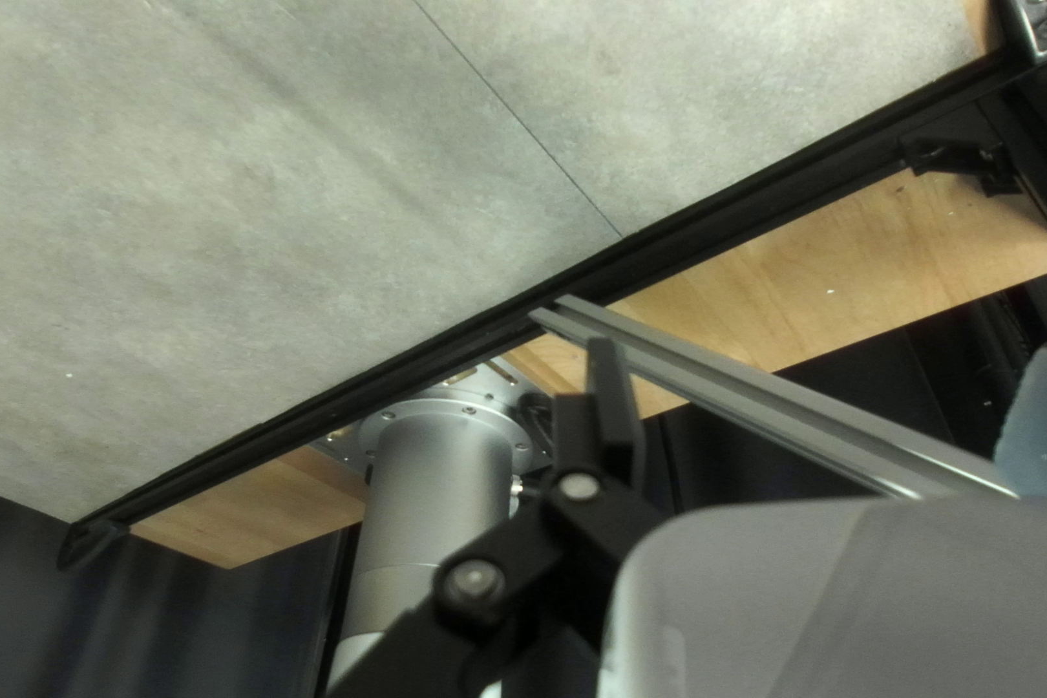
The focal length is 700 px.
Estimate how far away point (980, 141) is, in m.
0.26
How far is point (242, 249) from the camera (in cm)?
37.2
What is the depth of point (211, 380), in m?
0.47
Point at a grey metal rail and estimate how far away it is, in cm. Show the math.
Location: (756, 387)
Edges: (762, 435), (784, 379)
Span in the image = sqrt((784 - 762)^2 + (435 - 379)^2) = 60 px
Actual span ≈ 2.2 cm
Depth = focal length * actual span / span in the image = 700 * 2.2 / 60 = 25.7 cm
